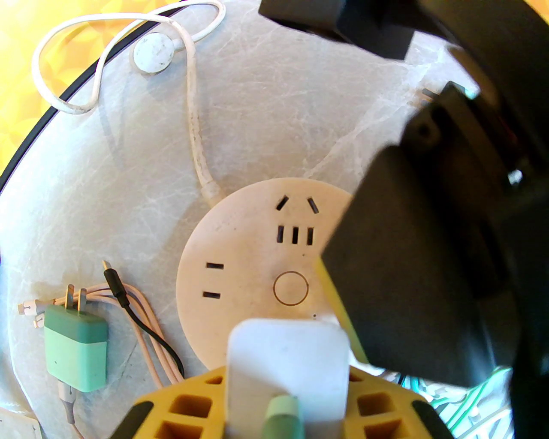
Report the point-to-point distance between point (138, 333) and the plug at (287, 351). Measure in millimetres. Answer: 123 mm or so.
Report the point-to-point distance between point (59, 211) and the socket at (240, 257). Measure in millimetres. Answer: 160 mm or so.
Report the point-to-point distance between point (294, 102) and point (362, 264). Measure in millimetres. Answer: 147 mm or so.
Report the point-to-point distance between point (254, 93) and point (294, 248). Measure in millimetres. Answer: 121 mm or so.
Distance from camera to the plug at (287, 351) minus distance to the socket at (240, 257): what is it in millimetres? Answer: That's about -66 mm.
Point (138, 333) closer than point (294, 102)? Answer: Yes.
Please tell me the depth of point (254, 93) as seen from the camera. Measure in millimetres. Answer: 184 mm, roughly.
